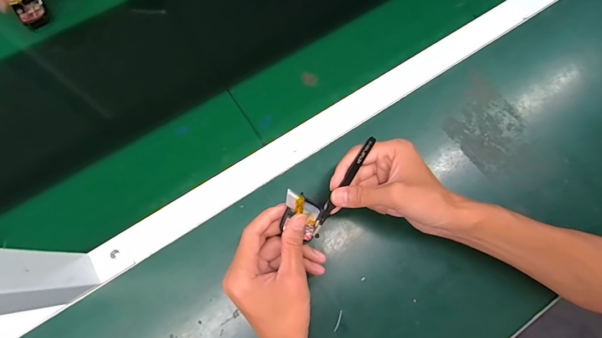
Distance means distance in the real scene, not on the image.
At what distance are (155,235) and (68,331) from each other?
0.421 ft

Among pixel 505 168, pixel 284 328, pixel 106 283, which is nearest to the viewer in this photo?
pixel 284 328

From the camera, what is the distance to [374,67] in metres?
0.471

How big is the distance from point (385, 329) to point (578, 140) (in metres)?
0.354

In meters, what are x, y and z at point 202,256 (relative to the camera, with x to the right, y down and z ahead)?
(-0.115, 0.101, 0.383)

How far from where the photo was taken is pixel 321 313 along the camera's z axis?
0.367 m

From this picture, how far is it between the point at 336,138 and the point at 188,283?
24.4 centimetres

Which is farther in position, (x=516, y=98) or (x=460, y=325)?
(x=516, y=98)

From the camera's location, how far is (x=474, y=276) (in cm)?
37.9

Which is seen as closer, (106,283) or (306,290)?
(306,290)

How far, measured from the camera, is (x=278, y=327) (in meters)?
0.292

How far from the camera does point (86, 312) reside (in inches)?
14.04

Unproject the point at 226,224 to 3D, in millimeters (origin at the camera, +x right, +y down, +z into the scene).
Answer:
(-89, 66, 393)

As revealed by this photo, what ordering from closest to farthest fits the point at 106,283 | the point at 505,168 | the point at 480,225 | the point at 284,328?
the point at 284,328, the point at 480,225, the point at 106,283, the point at 505,168

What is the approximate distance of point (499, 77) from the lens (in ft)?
1.503

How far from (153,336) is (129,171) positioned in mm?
205

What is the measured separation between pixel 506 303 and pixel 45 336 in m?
0.503

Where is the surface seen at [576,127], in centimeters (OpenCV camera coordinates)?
(36.8, -5.5, 44.2)

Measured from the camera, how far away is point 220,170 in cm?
41.2

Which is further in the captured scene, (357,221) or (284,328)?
(357,221)

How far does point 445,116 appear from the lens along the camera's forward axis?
17.15 inches

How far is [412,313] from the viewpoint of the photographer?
0.368 meters

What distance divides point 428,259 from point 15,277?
1.298 ft
